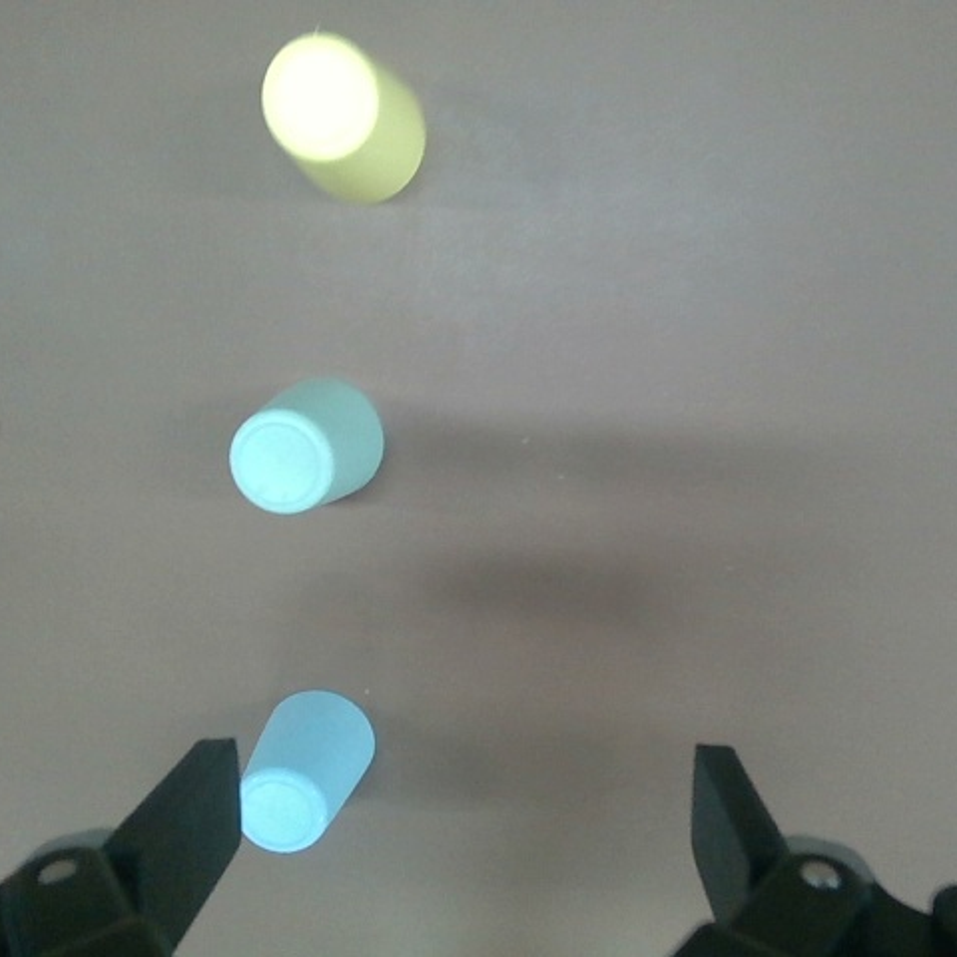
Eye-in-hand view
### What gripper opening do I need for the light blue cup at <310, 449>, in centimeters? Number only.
6.5

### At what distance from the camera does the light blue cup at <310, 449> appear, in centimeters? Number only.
39.9

